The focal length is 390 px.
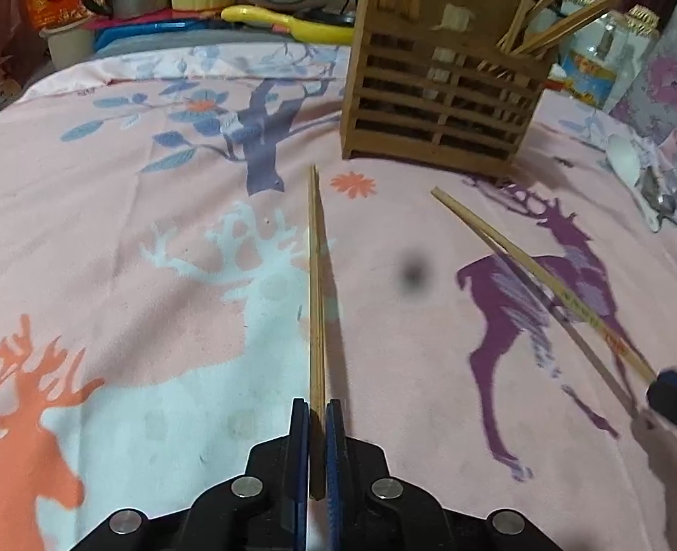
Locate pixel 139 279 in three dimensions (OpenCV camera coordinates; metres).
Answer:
(-0.098, 0.000, 0.176)

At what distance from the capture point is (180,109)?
1.011 feet

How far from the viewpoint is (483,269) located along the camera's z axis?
0.227 meters

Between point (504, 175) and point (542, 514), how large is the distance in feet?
0.858

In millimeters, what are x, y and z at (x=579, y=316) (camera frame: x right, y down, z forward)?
(155, 23, 216)

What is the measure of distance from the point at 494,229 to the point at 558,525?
18.9 cm

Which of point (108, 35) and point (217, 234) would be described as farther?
point (108, 35)

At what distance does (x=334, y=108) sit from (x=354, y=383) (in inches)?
10.77

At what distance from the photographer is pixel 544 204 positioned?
11.73 inches

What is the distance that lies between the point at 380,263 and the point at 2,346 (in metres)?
0.203

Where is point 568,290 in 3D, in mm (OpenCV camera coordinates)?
(153, 6, 228)

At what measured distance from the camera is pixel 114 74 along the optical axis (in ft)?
1.205

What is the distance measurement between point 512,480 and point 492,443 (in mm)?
20

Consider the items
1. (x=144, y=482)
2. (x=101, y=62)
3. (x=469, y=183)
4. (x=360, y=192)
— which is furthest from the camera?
(x=101, y=62)

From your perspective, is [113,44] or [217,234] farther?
[113,44]

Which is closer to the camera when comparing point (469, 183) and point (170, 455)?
point (170, 455)

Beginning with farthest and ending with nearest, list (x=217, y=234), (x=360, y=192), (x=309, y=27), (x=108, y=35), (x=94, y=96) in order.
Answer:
1. (x=108, y=35)
2. (x=309, y=27)
3. (x=94, y=96)
4. (x=360, y=192)
5. (x=217, y=234)

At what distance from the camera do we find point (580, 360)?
0.193m

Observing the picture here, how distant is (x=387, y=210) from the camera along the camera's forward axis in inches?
9.79

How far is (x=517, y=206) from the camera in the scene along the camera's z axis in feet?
0.948

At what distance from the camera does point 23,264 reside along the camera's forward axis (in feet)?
0.550

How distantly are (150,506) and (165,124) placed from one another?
0.924 feet

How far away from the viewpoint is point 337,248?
0.703 ft
